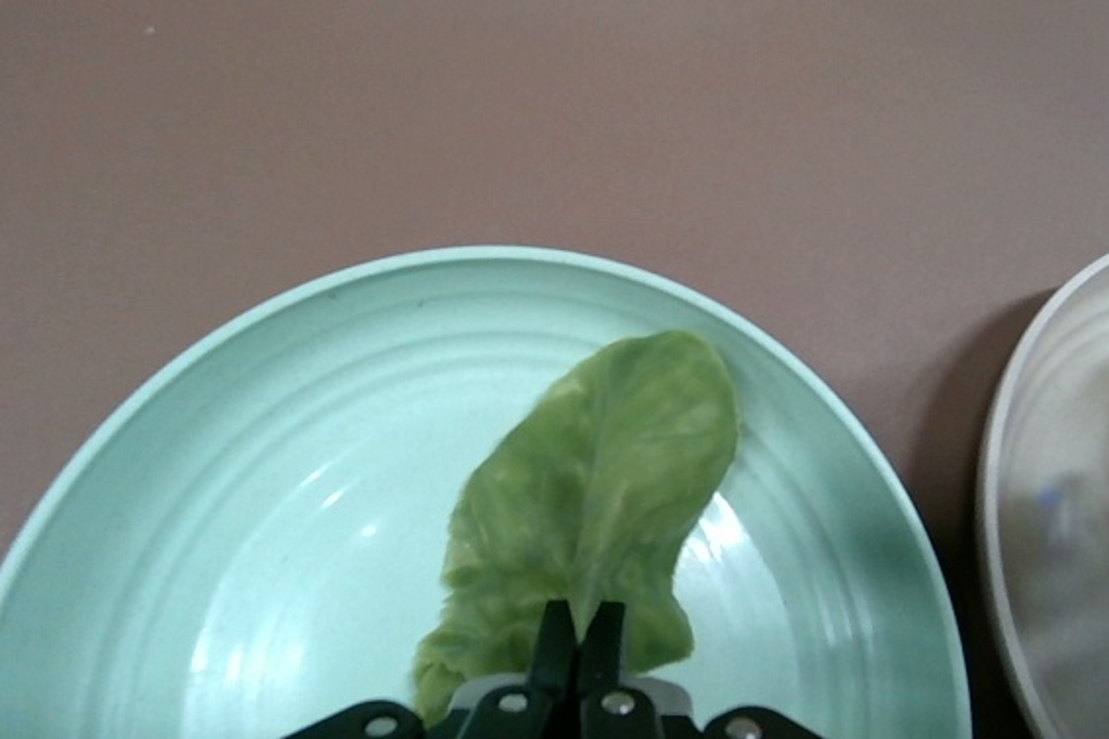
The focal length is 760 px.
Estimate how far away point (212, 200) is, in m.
0.199
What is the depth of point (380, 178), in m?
0.209
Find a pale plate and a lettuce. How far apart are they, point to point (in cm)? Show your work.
Pale plate: at (220, 581), depth ≈ 16.4 cm
Lettuce: at (579, 511), depth ≈ 16.4 cm
Difference in the image plane ≈ 8.0 cm
Depth difference = 16.4 - 16.4 = 0.0 cm
Distance = √(difference in the image plane² + depth difference²) = √(8.0² + 0.0²) = 8.0 cm
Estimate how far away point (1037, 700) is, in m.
0.176
